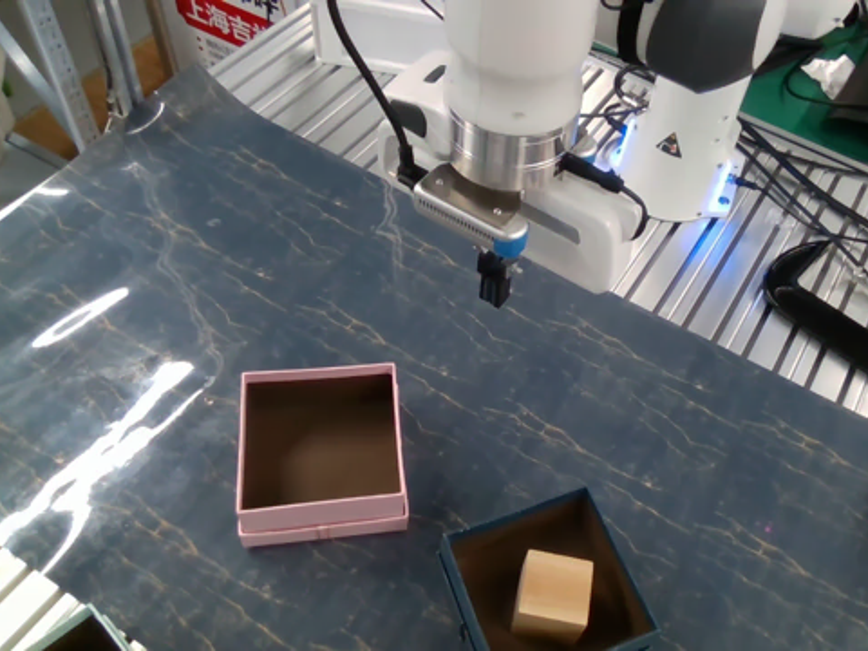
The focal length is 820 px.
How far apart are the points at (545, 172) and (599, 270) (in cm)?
8.0
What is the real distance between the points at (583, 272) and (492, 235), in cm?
7.6
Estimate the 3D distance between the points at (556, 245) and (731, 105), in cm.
52.9
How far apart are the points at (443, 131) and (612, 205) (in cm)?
11.8
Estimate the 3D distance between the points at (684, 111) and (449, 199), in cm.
50.1
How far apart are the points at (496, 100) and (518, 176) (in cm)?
5.7
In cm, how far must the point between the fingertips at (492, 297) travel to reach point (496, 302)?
1.5
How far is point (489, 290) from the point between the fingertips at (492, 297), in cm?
2.1
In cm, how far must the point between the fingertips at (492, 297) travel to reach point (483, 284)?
2.4
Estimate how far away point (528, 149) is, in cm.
49.8
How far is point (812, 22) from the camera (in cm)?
85.6
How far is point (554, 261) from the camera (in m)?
0.58
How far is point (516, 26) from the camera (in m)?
0.43
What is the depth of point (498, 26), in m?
0.43
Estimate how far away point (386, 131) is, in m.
0.57
